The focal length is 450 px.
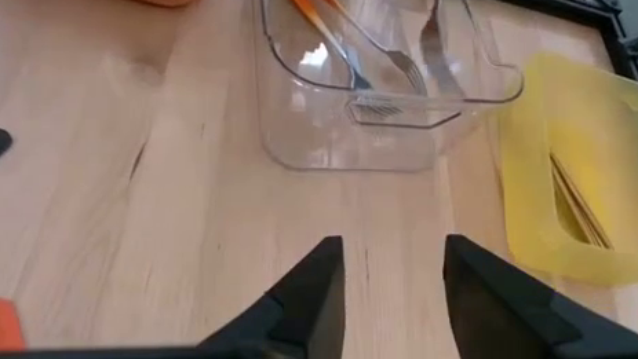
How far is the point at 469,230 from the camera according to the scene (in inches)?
13.68

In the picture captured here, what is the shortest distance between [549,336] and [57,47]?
0.378 m

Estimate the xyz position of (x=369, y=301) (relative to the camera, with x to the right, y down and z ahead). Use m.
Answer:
(0.035, 0.083, 0.300)

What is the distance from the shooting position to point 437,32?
0.458 metres

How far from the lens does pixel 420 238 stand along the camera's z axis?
13.13 inches

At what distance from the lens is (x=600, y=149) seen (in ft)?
1.385

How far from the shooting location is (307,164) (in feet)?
1.122

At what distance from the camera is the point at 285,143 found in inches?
13.62

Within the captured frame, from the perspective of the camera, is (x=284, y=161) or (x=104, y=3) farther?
(x=104, y=3)

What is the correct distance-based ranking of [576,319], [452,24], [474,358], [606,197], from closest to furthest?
1. [576,319]
2. [474,358]
3. [606,197]
4. [452,24]

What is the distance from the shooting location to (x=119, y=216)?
11.40 inches

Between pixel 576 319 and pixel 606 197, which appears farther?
pixel 606 197

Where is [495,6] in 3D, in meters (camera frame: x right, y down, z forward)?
(0.205, -0.201, 0.506)

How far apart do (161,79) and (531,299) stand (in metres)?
0.332

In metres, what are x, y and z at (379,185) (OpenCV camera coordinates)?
(0.048, 0.004, 0.348)

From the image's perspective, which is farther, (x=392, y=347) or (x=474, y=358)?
(x=392, y=347)

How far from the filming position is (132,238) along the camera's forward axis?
11.23 inches

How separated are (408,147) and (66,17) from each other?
0.939 feet

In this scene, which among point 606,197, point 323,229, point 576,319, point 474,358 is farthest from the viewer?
point 606,197

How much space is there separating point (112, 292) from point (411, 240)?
202 millimetres

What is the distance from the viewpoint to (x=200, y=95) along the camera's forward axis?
0.349 metres

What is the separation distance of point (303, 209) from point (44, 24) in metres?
0.240

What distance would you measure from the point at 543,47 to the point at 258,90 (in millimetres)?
337
